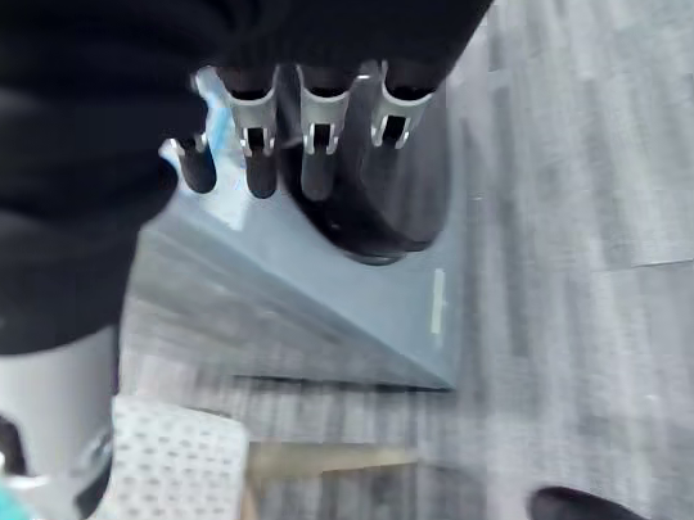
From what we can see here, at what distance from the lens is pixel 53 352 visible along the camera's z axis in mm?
62

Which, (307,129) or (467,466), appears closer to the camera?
(307,129)

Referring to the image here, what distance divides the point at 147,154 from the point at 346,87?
0.333 ft

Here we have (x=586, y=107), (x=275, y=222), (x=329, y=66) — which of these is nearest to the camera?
(x=329, y=66)

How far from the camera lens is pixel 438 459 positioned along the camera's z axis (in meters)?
0.561

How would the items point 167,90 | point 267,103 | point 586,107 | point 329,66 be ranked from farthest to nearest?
1. point 586,107
2. point 267,103
3. point 329,66
4. point 167,90

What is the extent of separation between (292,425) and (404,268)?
37.9 cm

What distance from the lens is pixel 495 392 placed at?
0.562 m

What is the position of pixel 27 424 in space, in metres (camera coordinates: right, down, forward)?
(-0.058, 0.030, 0.068)

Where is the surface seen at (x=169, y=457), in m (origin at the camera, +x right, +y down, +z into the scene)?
(-0.128, 0.143, 0.276)

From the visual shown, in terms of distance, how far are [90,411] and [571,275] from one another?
0.622m

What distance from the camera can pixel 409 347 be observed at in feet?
1.666

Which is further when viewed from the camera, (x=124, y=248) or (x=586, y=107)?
(x=586, y=107)

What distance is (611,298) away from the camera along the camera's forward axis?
556 millimetres

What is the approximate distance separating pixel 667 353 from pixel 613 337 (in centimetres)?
5.5

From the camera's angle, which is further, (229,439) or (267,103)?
(229,439)

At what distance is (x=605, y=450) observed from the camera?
505mm

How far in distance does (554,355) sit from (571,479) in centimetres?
15.1

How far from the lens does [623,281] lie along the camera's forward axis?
1.832 feet

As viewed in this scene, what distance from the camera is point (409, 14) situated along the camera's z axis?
0.076 meters

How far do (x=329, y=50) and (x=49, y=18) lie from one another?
0.049m

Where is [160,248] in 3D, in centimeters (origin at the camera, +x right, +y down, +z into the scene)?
(-11.7, -0.7, 24.3)

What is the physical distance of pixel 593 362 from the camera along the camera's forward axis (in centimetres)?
53.8
